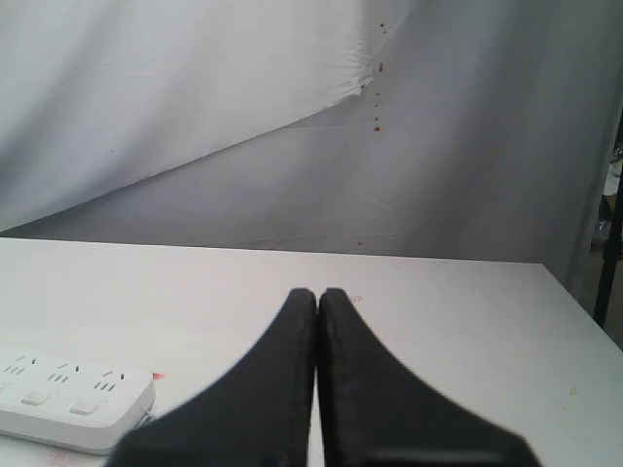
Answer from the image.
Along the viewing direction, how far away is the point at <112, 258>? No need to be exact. 0.69 metres
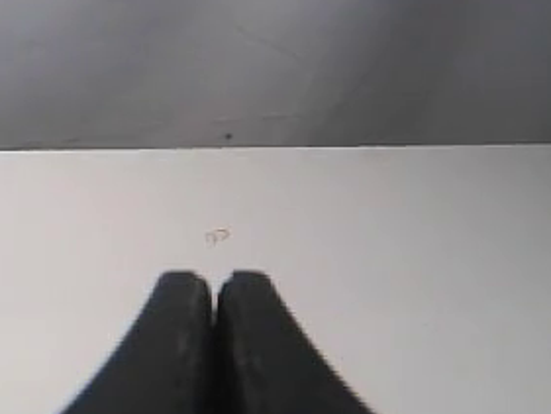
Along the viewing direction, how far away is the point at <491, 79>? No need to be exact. 0.93 metres
